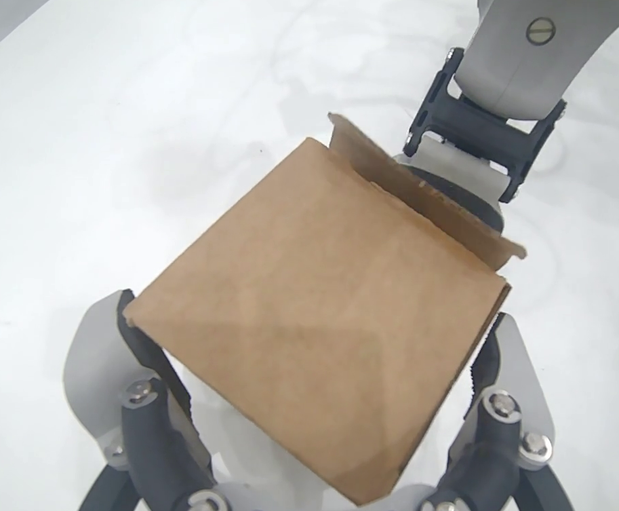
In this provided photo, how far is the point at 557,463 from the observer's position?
0.146 metres

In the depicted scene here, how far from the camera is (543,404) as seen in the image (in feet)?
0.257

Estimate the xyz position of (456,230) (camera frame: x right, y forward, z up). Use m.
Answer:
(0.047, 0.103, 0.008)

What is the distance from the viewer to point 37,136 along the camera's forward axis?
20.5cm

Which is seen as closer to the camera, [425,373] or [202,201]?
[425,373]

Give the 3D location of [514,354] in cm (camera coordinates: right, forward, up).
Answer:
(6.3, 9.2, -3.0)

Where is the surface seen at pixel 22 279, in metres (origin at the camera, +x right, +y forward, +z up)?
(-0.145, 0.165, -0.011)

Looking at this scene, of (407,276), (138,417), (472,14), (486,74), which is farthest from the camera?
(472,14)

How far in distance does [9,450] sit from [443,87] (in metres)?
0.236

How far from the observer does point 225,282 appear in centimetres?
8.9

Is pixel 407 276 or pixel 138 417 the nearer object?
pixel 138 417

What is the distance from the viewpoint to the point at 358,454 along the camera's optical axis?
0.074 metres

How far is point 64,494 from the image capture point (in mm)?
124

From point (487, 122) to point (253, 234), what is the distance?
10.1 centimetres

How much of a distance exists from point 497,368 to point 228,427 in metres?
0.118

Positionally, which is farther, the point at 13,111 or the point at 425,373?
the point at 13,111

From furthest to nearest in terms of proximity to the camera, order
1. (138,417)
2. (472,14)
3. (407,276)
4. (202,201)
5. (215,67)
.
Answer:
(472,14) > (215,67) > (202,201) > (407,276) > (138,417)

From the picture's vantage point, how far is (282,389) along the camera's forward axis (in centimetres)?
7.8

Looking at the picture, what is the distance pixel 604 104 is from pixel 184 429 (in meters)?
0.401

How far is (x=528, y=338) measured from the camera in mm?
176

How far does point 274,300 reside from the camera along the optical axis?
3.46 inches

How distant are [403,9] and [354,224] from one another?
0.959 feet

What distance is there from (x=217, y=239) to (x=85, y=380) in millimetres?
49
